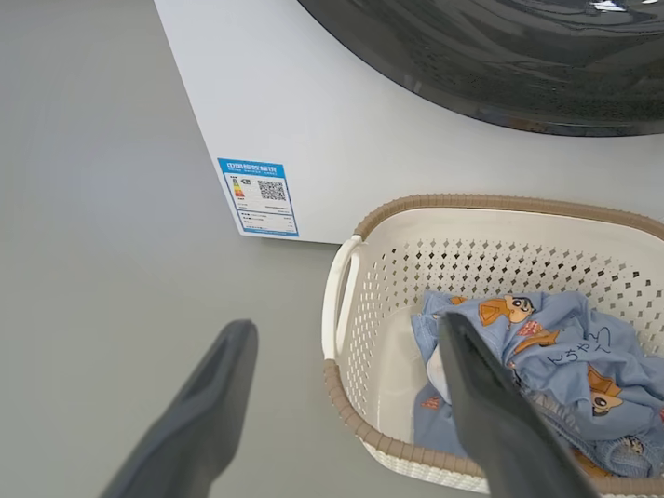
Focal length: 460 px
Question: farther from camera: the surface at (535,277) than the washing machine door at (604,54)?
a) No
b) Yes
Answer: b)

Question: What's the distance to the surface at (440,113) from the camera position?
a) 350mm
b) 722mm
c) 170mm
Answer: a)

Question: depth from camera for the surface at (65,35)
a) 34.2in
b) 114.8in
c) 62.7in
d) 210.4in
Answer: a)

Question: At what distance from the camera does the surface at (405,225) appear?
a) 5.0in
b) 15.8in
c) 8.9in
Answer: b)

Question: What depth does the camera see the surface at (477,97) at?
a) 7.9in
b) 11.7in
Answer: b)

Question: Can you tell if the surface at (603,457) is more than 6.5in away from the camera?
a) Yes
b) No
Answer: a)

